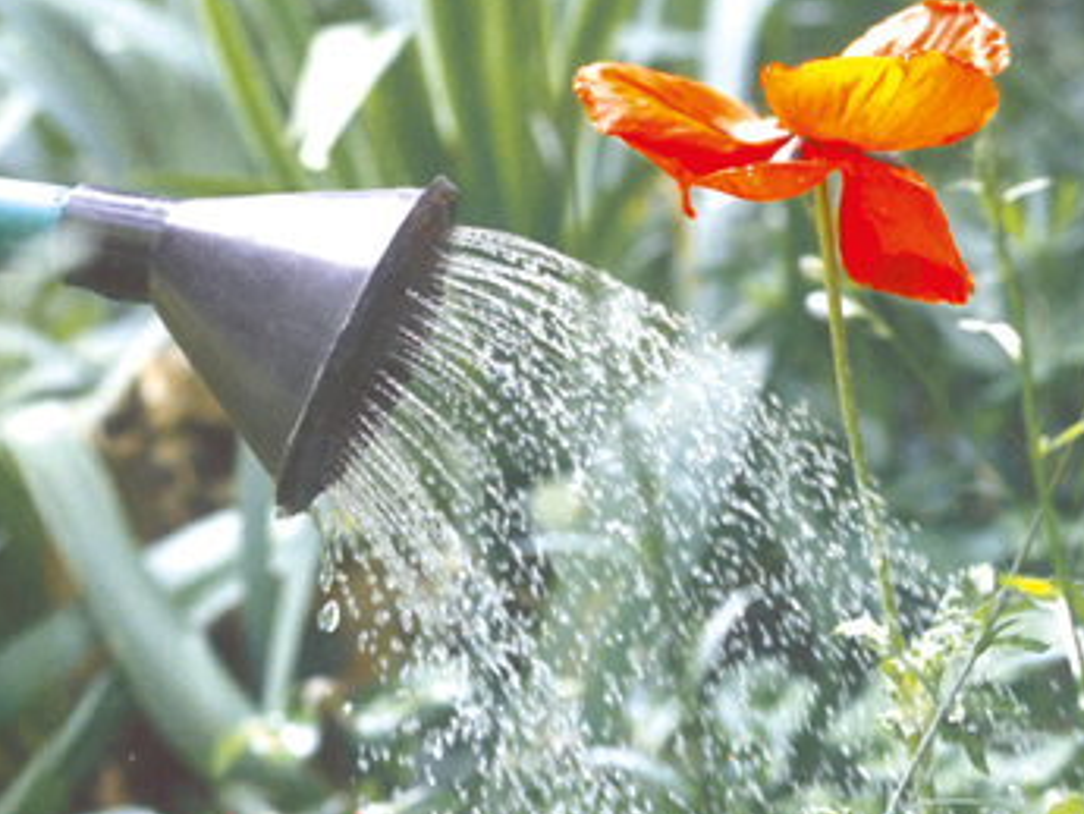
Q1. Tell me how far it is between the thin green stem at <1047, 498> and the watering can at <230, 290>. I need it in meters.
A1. It's about 0.255 meters.

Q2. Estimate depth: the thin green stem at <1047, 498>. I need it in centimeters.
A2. Somewhere near 56.4 centimeters.

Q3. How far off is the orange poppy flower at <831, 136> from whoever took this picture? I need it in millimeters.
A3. Close to 522 millimeters.

